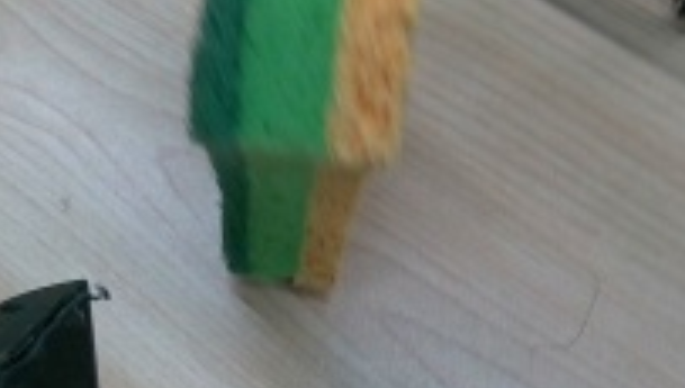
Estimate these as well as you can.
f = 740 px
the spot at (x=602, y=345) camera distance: 17.1 cm
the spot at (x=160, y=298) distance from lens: 17.0 cm
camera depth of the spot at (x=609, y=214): 18.4 cm
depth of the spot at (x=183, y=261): 17.4 cm
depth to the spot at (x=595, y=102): 19.6 cm
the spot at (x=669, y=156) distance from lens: 19.1 cm
